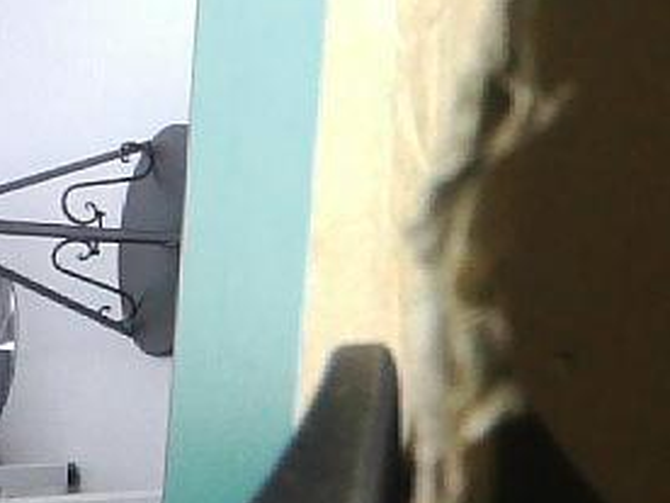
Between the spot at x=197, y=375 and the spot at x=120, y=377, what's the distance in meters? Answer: 2.840 meters
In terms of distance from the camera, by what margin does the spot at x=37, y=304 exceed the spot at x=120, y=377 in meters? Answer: 0.510 meters
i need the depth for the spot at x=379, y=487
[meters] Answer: 0.092 meters
